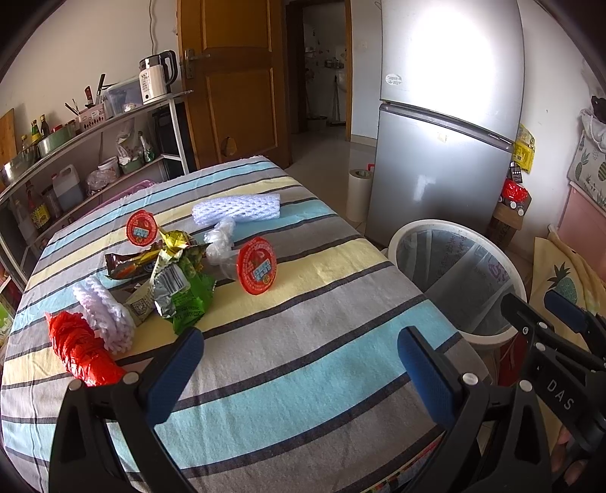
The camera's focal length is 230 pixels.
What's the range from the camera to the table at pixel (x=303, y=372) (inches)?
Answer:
Its depth is about 5.8 in.
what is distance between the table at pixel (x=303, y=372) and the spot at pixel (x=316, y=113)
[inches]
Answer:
roughly 140.2 in
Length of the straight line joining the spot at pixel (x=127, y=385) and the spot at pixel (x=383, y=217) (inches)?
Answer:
Roughly 37.3 in.
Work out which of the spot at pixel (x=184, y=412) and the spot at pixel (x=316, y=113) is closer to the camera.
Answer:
Pretty sure it's the spot at pixel (x=184, y=412).
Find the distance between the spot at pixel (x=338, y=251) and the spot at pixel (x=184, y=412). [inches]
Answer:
Around 8.0 in.
